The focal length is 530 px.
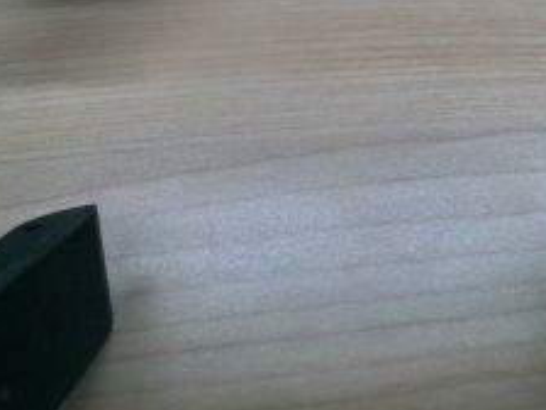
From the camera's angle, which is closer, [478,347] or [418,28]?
[478,347]

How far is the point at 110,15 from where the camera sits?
0.434 feet

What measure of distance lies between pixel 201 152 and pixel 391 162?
0.040 m

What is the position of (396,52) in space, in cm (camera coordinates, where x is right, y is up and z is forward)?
(2.9, 3.6, 12.3)

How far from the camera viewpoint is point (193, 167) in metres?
0.113

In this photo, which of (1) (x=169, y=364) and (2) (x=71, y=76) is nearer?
(1) (x=169, y=364)

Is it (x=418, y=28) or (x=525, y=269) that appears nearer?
(x=525, y=269)

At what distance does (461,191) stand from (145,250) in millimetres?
65

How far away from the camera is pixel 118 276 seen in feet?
0.339

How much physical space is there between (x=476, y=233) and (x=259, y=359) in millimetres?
48

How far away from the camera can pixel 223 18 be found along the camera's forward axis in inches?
5.11

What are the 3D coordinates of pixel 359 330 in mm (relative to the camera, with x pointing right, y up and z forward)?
(16, -23, 96)

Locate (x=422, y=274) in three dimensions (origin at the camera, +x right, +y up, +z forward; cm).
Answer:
(2.9, -1.3, 9.9)

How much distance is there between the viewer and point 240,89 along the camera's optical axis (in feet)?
0.396

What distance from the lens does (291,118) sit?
4.58 inches

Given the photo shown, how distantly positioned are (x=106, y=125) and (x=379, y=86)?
0.061 meters

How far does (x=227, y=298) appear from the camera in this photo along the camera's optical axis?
100 millimetres

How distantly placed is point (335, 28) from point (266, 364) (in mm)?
80

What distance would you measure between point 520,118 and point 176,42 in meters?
0.081

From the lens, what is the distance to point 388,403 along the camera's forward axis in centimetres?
9.0

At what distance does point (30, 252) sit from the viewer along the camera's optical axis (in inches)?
2.72
